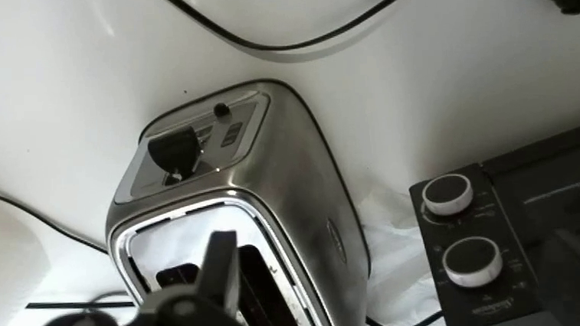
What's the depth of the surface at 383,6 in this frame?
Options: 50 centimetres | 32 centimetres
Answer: 50 centimetres
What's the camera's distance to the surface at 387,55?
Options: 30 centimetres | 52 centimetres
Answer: 52 centimetres
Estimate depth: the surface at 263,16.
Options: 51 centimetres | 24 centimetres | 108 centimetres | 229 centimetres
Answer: 51 centimetres
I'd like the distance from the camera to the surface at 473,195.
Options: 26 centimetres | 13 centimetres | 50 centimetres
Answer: 50 centimetres
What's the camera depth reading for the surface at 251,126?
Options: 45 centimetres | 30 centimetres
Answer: 45 centimetres
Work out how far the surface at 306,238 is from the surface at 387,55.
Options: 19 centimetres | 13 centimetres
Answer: 19 centimetres
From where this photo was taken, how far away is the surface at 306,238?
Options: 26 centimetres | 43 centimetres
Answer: 43 centimetres
